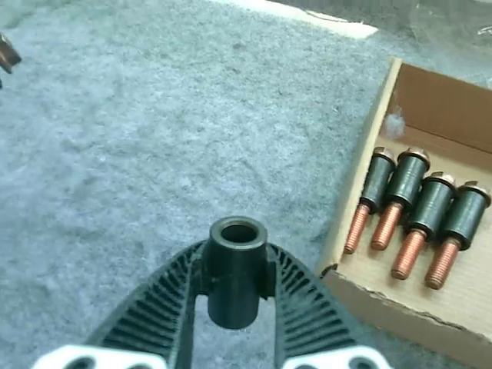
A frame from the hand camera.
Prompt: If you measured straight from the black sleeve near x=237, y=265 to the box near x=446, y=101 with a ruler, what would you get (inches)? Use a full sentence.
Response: The distance from the black sleeve near x=237, y=265 to the box near x=446, y=101 is 8 inches.

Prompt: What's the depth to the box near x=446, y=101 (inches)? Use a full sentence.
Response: From the viewpoint of this photo, the box near x=446, y=101 is 9 inches away.

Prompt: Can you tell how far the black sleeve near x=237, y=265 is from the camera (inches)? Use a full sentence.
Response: The camera sees the black sleeve near x=237, y=265 at a depth of 4 inches.

